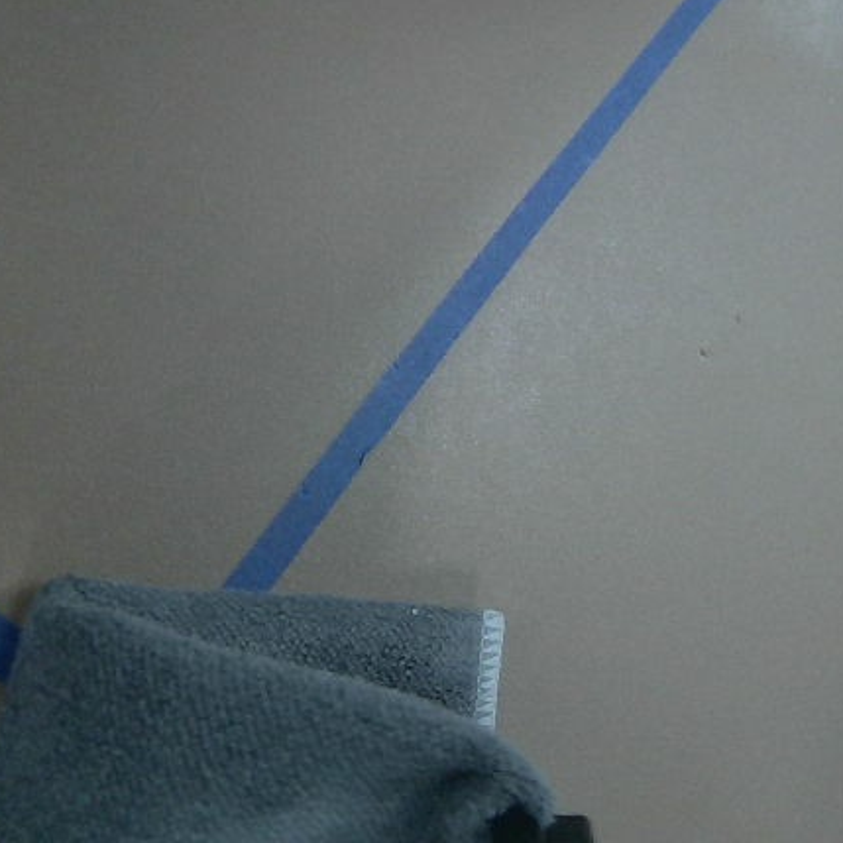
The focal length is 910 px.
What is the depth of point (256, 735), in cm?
18.2
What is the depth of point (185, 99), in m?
0.230
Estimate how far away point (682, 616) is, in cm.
27.9
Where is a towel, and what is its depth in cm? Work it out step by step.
Position in the image: (169, 716)
Edges: (2, 710), (492, 710)
Size in pixels = 492 − 2 = 490 px
Real size ≈ 10.6 cm
Distance from the camera = focal length × real size / size in pixels = 910 × 10.6 / 490 = 19.7 cm
